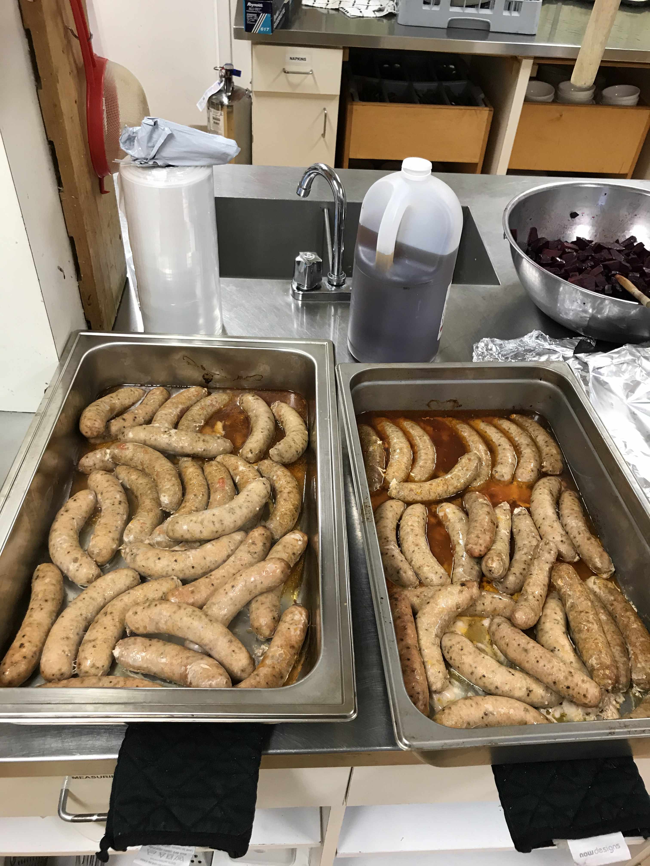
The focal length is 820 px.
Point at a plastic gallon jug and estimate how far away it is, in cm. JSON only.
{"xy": [403, 266], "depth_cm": 110.1}
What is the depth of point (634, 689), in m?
0.900
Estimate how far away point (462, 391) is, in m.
1.168
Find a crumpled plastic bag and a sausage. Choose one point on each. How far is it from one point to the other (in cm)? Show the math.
Crumpled plastic bag: at (175, 145), depth ≈ 102.7 cm
Sausage: at (192, 632), depth ≈ 87.3 cm
Offset across the image ≈ 57.5 cm
Depth offset = 102.7 - 87.3 = 15.4 cm
Distance = √(offset across the image² + depth offset²) = √(57.5² + 15.4²) = 59.5 cm
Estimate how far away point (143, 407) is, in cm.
112.0
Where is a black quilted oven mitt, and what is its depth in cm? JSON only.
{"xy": [185, 786], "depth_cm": 79.5}
